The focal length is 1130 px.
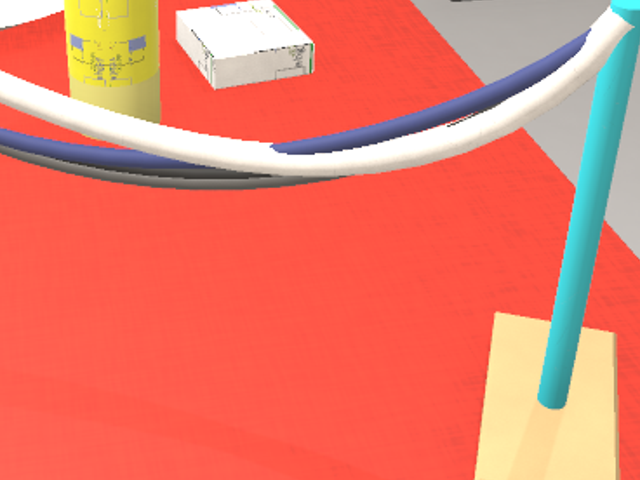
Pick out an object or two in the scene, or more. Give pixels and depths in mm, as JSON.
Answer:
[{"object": "box", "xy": [244, 44], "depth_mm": 797}]

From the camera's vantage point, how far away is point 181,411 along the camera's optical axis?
529 mm

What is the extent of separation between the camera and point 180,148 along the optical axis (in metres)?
0.488

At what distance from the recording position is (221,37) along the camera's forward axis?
806 millimetres

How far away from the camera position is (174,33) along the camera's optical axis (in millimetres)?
866

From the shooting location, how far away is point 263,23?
828 millimetres

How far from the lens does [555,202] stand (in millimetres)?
693

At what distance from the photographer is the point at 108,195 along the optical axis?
2.210 feet

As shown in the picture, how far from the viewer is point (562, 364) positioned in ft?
1.674

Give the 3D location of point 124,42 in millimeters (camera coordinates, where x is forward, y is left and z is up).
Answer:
(688, 121, 122)
